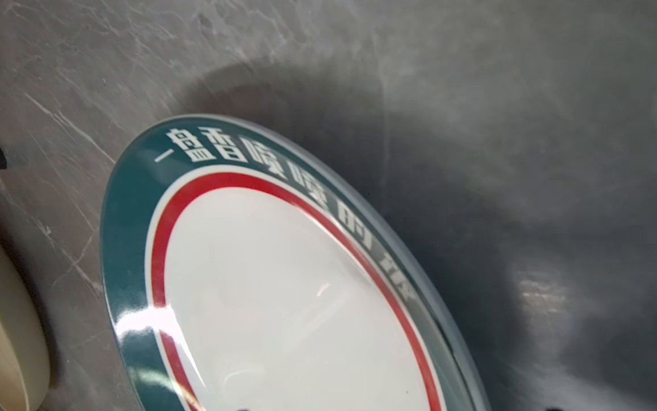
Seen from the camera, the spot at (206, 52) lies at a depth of 15.8 centimeters.
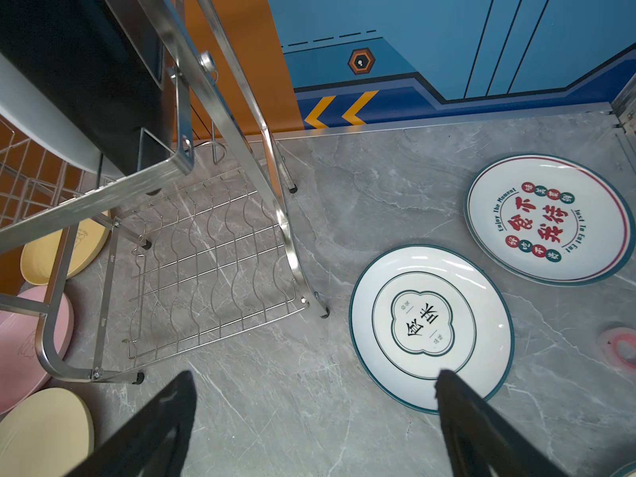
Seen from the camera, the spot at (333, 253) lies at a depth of 44.6 centimeters.
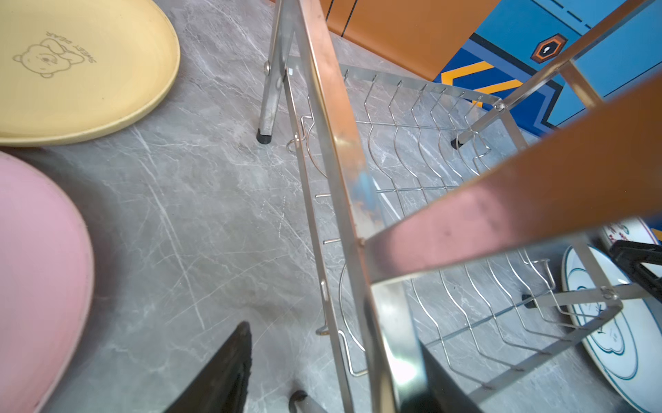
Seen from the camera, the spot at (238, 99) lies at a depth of 26.2 centimeters.
